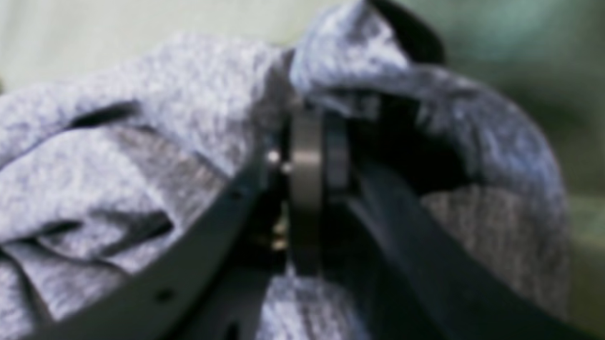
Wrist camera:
Operator: Is the spot at 433,265 nearer the camera than the spot at 601,265, or is it the reverse?
[A] the spot at 601,265
[B] the spot at 433,265
Robot: [B]
Operator: What is the distance between the camera and the spot at 449,31?
[A] 5 centimetres
[B] 25 centimetres
[C] 11 centimetres
Robot: [C]
Operator: How much is the distance from the spot at 433,265 to the spot at 603,140?
[A] 6 centimetres
[B] 1 centimetre
[C] 4 centimetres
[D] 2 centimetres
Robot: [A]
Operator: When you look at this picture and think about how far things are from the camera, which would you say is nearer, the spot at 603,140 or the spot at 493,322?
[A] the spot at 603,140
[B] the spot at 493,322
Robot: [B]
Operator: How far does the camera sit from the spot at 368,173?
[A] 5 centimetres
[B] 2 centimetres
[C] 9 centimetres
[D] 3 centimetres
Robot: [C]
